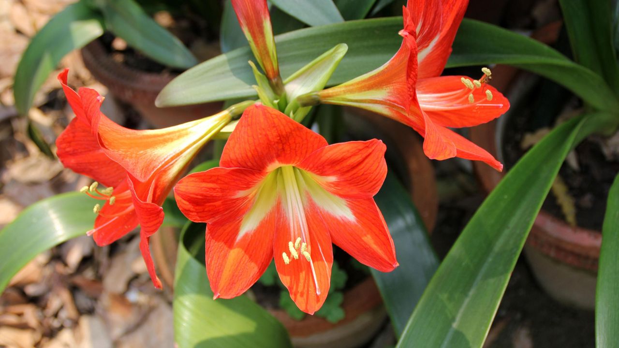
What's the depth of the long green leaf at [291, 60] in this frame?
(A) 50cm
(B) 85cm
A
The orange-red petal at [300, 268] further away than the drooping leaf at [406, 254]?
(A) Yes
(B) No
B
which of point [189, 297] and point [128, 156] does the camera see from farther away
(A) point [128, 156]
(B) point [189, 297]
B
From the red amaryllis flower at [287, 207], how far is the long green leaf at [291, 60]?
(A) 24cm
(B) 11cm
B
How distant is the drooping leaf at [406, 254] from point [107, 25]?
(A) 23cm
(B) 36cm
B
